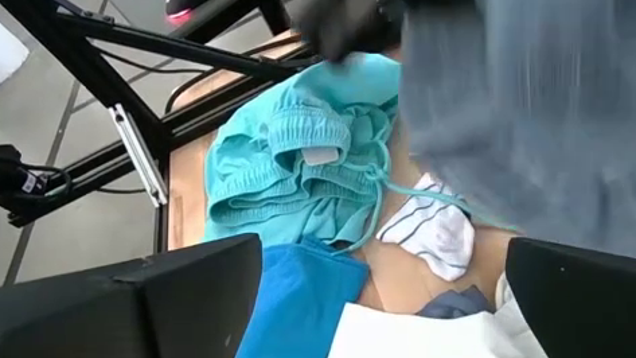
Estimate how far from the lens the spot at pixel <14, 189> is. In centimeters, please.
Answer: 71.7 centimeters.
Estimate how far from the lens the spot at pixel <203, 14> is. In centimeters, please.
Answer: 84.4 centimeters.
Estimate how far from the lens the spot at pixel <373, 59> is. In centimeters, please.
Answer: 44.7 centimeters.
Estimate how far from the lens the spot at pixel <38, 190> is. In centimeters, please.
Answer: 74.5 centimeters.
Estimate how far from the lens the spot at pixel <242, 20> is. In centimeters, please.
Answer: 92.3 centimeters.
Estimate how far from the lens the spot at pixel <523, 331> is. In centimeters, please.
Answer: 32.3 centimeters.
